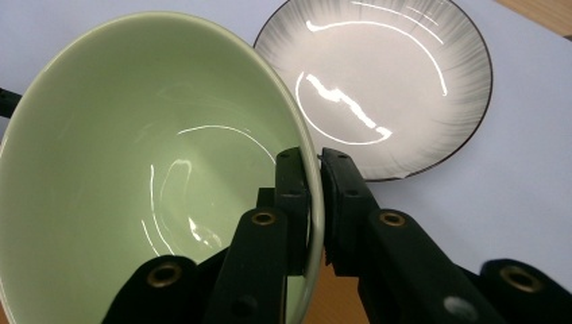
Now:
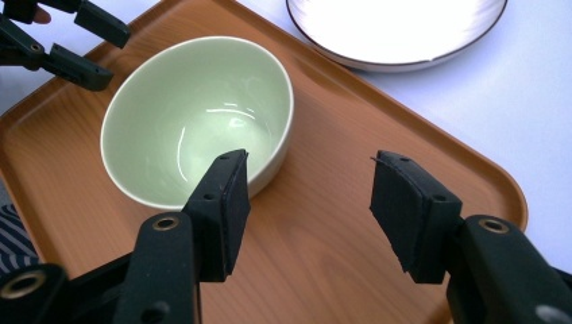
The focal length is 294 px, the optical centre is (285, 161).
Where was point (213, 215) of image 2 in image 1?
on the gripper
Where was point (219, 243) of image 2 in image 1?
on the gripper
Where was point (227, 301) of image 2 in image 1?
out of view
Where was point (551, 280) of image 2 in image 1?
on the gripper
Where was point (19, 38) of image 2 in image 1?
moved
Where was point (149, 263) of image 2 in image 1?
on the gripper
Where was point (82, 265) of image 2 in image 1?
out of view
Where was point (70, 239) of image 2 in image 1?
out of view
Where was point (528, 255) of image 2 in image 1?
on the gripper
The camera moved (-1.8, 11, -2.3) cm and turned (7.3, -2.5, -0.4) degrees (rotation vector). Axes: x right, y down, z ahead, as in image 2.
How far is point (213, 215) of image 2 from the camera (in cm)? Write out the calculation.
Match in image 1: it moves with the camera, so can't triangulate
Estimated depth: about 7.4 cm
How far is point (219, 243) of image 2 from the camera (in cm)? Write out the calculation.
Match in image 1: it moves with the camera, so can't triangulate
Estimated depth: about 7.5 cm
